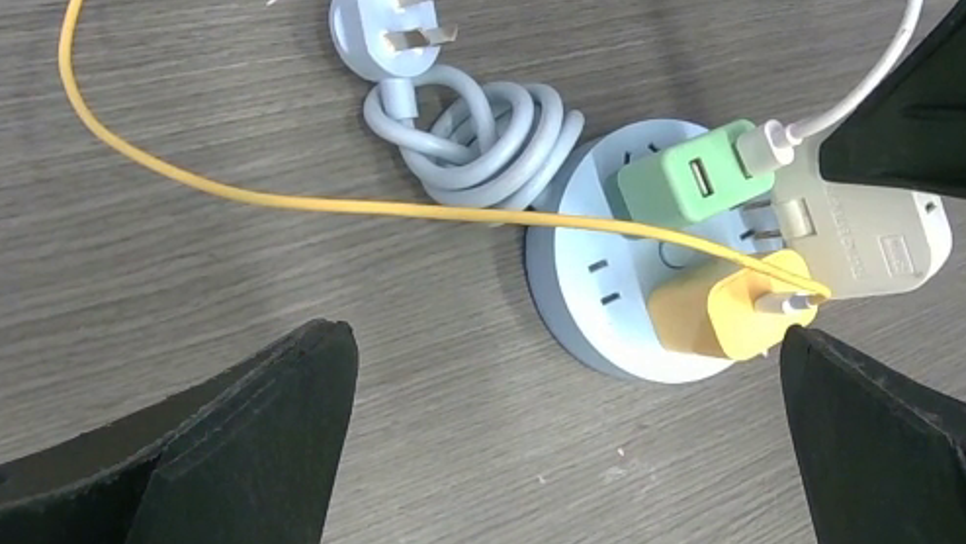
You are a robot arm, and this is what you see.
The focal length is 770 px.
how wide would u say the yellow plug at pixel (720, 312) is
0.03 m
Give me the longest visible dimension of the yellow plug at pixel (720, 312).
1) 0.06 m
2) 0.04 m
1) 0.06 m
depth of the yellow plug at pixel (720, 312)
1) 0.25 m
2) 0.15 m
1) 0.25 m
